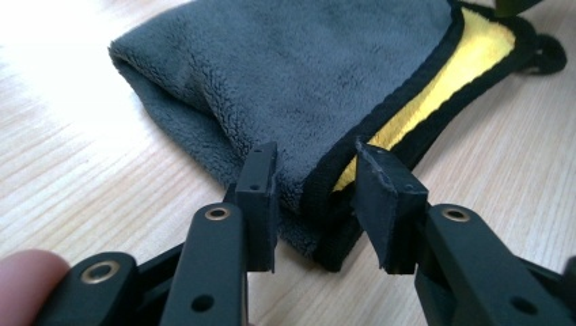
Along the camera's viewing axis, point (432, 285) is 0.065 meters out.
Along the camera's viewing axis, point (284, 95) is 0.133 meters out.
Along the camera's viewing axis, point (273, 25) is 0.163 meters out.
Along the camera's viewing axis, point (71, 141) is 0.144 meters out.
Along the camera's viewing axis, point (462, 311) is 0.051 meters out.
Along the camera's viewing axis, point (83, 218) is 0.123 meters out.
